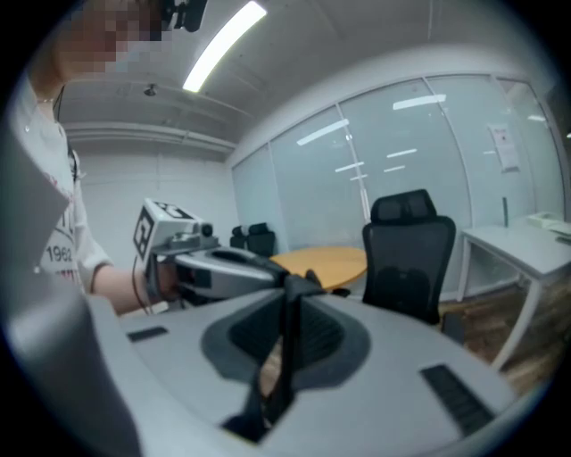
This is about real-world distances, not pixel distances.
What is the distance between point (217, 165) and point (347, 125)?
7.897 ft

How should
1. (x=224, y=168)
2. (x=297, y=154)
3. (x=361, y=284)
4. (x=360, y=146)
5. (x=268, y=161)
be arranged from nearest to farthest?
1. (x=360, y=146)
2. (x=361, y=284)
3. (x=297, y=154)
4. (x=268, y=161)
5. (x=224, y=168)

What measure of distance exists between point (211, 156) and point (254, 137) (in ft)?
3.44

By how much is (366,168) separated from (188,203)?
8.451ft

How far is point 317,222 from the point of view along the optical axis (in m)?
1.55

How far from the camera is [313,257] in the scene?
121.1cm

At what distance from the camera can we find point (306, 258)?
1236 mm

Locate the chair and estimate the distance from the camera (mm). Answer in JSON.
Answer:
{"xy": [409, 260], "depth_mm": 548}

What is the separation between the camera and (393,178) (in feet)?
3.42

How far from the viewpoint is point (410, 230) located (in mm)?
566

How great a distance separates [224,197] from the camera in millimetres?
2424

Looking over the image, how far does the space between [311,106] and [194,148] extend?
223.9cm

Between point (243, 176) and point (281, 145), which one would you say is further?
point (243, 176)

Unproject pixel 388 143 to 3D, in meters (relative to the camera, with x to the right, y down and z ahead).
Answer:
(0.980, -0.797, 1.001)

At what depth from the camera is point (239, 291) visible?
0.12 m

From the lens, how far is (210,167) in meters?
2.30

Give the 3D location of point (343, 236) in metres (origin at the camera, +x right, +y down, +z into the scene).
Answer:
(0.614, 0.126, 1.394)

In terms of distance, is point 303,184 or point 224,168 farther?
point 224,168
